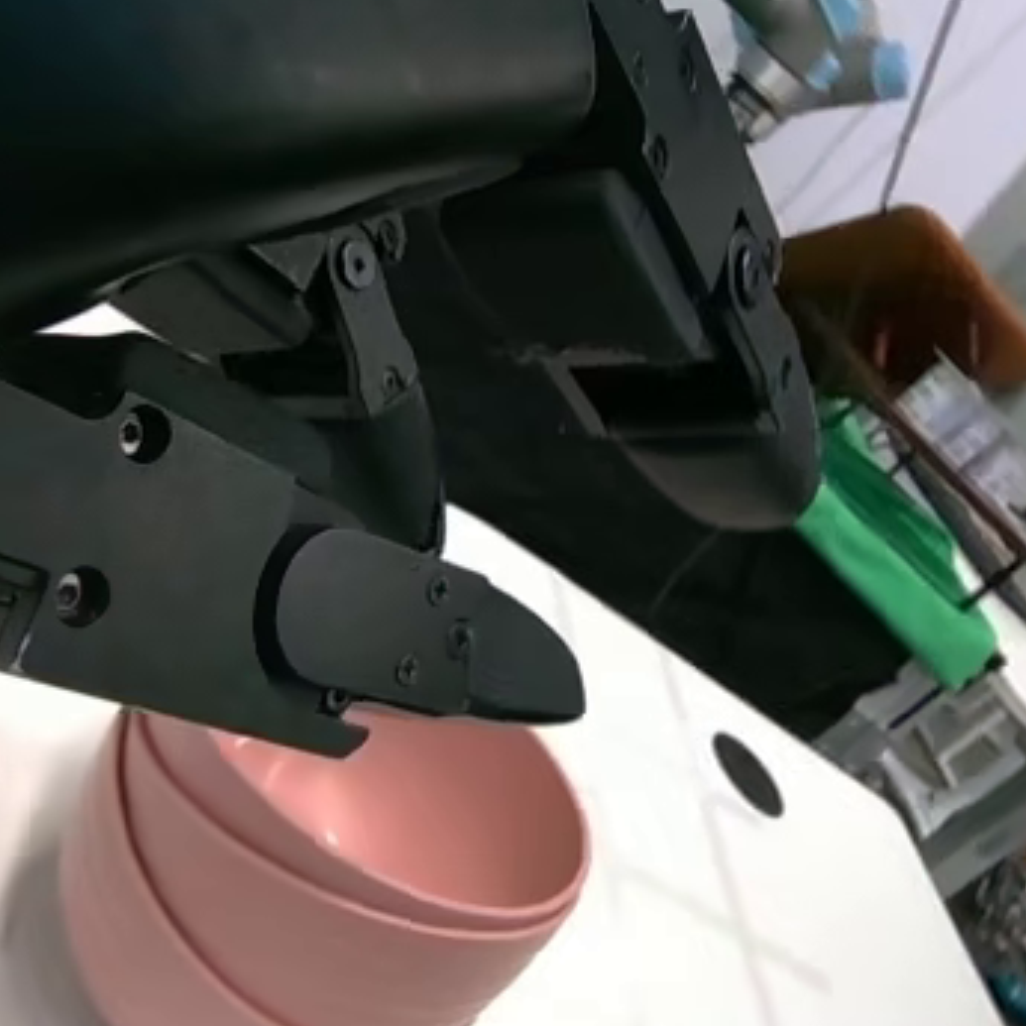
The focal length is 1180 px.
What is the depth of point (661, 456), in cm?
14.6
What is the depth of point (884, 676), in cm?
110.7
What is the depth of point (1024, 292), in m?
1.591
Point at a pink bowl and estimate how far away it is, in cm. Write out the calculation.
Position in the image: (373, 979)
Edge pixels: (134, 835), (491, 996)
Size in pixels = √((491 − 134)² + (996 − 835)²) = 392 px
Actual size ≈ 8.4 cm
Distance from the camera = focal length × actual size / size in pixels = 1180 × 8.4 / 392 = 25.3 cm
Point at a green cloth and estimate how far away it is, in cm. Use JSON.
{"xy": [875, 533], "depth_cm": 107.4}
